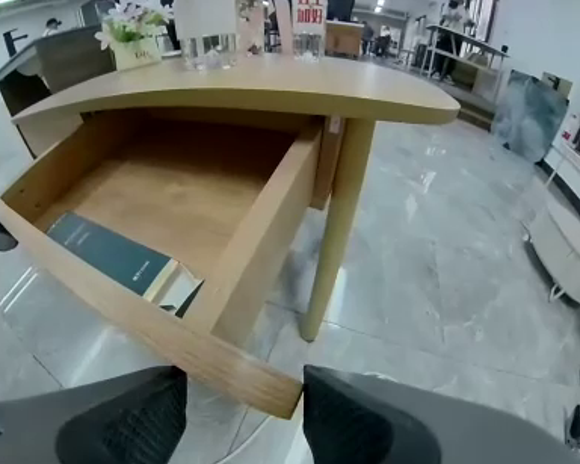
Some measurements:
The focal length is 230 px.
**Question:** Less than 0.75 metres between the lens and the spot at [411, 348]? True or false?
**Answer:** True.

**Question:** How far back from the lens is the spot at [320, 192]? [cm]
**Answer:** Somewhere near 25.6 centimetres.

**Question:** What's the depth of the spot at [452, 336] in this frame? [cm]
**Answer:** The camera is 50.7 centimetres from the spot at [452, 336].

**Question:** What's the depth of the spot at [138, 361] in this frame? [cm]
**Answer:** 37.1 centimetres, roughly.

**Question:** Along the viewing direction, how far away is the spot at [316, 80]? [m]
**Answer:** I'd say 0.195 metres.

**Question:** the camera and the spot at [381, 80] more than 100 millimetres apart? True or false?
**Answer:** True.

